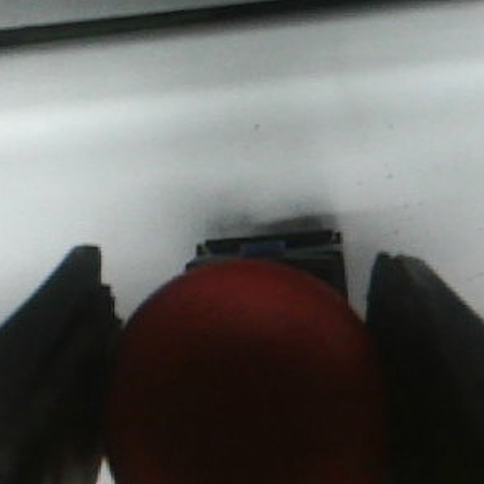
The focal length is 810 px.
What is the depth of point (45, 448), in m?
0.08
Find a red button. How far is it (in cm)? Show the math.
Pixel: (247, 403)
Edges: (108, 394), (382, 394)
Size in pixels = 382 - 108 = 274 px
Actual size ≈ 3.5 cm
Depth = focal length × actual size / size in pixels = 810 × 3.5 / 274 = 10.3 cm
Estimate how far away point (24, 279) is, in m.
0.18
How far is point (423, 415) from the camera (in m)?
0.10
